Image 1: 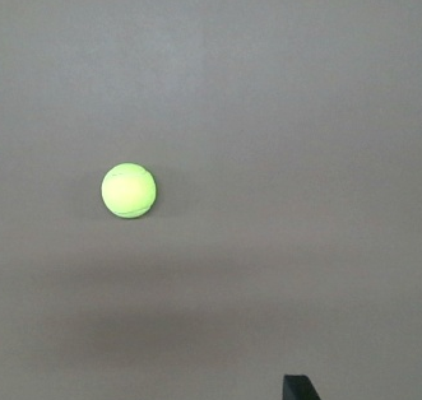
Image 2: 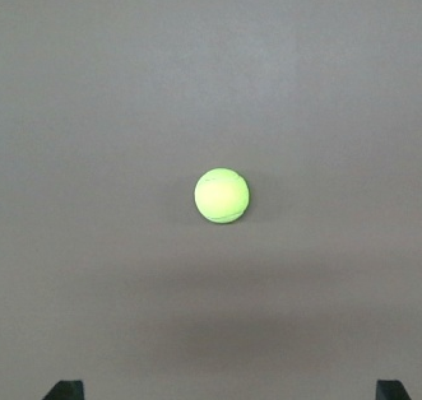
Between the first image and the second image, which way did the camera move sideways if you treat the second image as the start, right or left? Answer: right
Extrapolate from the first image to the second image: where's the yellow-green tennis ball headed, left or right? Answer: right
